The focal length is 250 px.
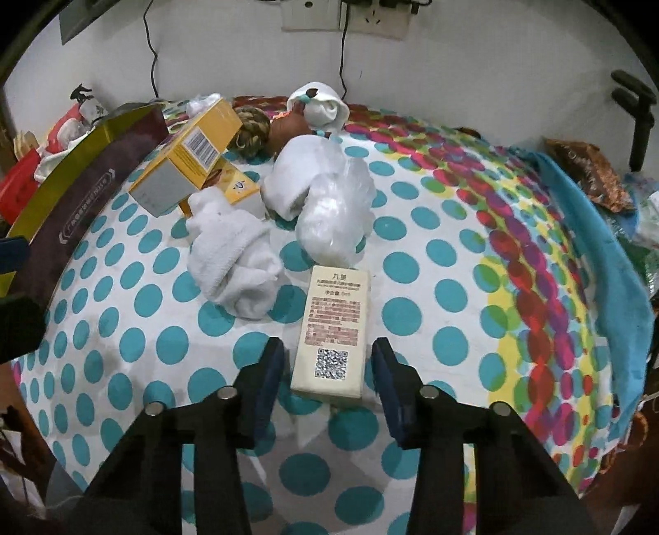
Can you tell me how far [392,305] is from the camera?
0.146 m

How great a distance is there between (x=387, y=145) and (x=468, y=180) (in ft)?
0.304

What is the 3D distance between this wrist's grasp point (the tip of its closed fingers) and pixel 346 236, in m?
0.060

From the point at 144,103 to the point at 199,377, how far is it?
1.931 feet

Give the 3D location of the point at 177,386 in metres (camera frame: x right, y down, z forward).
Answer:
(-0.086, 0.061, 0.116)

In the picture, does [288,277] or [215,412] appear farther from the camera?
[288,277]

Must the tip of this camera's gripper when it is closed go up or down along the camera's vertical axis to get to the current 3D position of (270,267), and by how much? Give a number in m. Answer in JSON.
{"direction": "up", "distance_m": 0.042}

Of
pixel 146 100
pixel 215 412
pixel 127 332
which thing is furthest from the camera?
pixel 146 100

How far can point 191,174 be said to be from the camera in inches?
4.61

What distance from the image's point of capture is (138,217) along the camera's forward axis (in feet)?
0.597

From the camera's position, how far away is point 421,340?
0.135 m

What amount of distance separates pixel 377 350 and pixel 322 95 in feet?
0.805

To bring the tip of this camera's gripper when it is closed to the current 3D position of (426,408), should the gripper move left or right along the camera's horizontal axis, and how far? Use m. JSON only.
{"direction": "right", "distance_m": 0.030}

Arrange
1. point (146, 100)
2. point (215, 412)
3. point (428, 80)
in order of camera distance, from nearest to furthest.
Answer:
1. point (215, 412)
2. point (428, 80)
3. point (146, 100)

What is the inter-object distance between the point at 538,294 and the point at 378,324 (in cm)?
14.1

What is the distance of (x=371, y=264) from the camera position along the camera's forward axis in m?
0.161

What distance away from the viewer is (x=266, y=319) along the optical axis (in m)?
0.140

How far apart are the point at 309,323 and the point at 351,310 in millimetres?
20

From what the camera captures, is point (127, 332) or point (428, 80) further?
point (428, 80)

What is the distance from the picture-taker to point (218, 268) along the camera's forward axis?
10.9cm

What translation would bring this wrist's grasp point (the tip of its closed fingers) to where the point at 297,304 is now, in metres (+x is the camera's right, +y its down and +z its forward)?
(-0.019, -0.022, 0.016)

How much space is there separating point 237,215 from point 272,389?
0.087 meters

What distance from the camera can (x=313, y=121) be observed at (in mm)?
226

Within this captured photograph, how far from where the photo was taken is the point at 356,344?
0.105 meters

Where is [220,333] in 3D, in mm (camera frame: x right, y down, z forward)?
(-62, 31, 134)

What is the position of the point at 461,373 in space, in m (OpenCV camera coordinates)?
(0.077, 0.054, 0.125)

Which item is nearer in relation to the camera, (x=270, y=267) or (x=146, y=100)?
(x=270, y=267)
